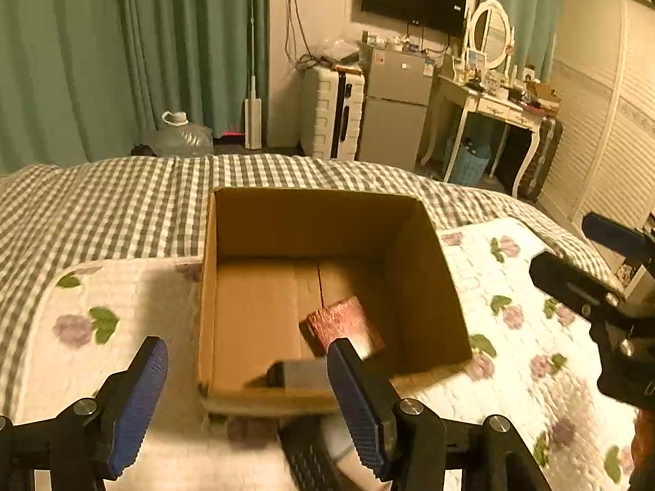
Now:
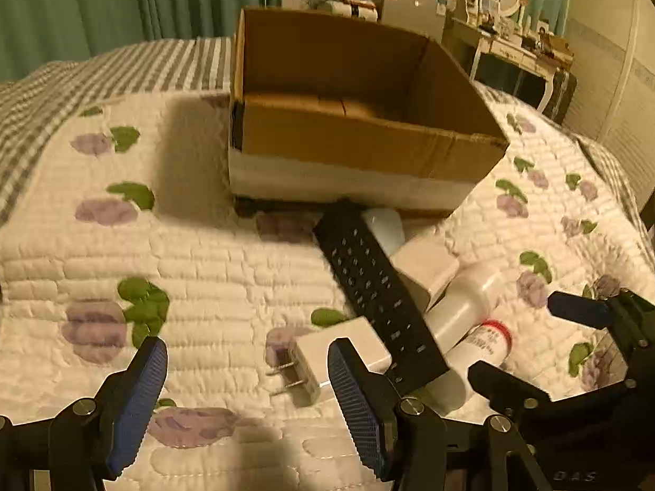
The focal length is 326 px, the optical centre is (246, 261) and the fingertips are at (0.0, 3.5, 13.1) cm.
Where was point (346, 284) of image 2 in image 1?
[301, 485]
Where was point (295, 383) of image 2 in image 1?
out of view
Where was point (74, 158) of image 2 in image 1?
[58, 350]
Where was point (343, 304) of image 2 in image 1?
out of view
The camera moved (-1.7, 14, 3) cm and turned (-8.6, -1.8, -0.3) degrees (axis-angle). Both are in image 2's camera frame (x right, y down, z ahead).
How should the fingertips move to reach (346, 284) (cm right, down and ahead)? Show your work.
Same point in image 1: (301, 485)
Lens distortion: too large to triangulate
Depth by eye ≈ 22.4 cm
Right of the camera ≈ 7.2 cm
Down from the camera ≈ 1.7 cm
Offset = (right, down, depth) - fingertips = (7.2, 1.7, 22.4) - (0.0, 3.5, 13.1) = (7.2, -1.8, 9.3) cm
Between the fingers? no
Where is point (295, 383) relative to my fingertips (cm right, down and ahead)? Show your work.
Same point in image 1: out of view, so can't triangulate
Depth by eye ≈ 17.9 cm
Right of the camera ≈ 2.9 cm
Down from the camera ≈ 7.1 cm
Offset = (right, down, depth) - fingertips = (2.9, 7.1, 17.9) - (0.0, 3.5, 13.1) = (2.9, 3.6, 4.8) cm
Between the fingers? no
